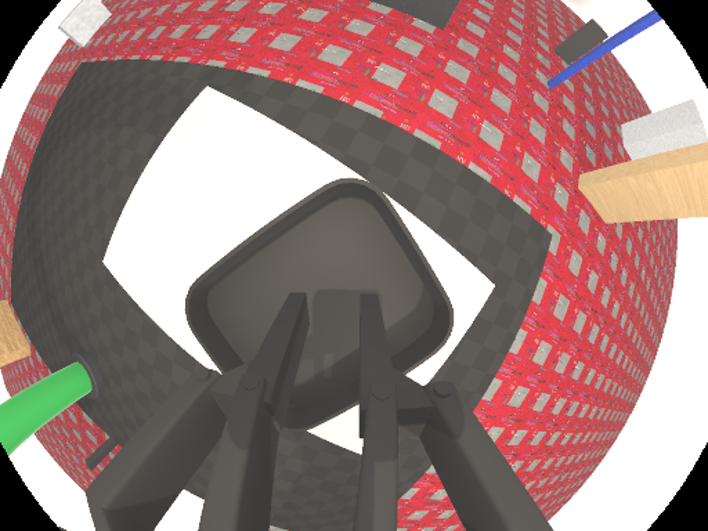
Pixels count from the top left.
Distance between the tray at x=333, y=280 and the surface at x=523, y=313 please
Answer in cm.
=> roughly 26.2 cm
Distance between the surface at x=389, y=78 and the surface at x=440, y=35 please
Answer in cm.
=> roughly 53.1 cm
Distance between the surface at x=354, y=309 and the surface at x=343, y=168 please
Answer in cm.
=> roughly 15.1 cm
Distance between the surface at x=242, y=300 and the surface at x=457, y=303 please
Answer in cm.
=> roughly 24.2 cm
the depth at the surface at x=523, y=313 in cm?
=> roughly 28.1 cm
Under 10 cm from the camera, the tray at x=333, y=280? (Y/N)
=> N
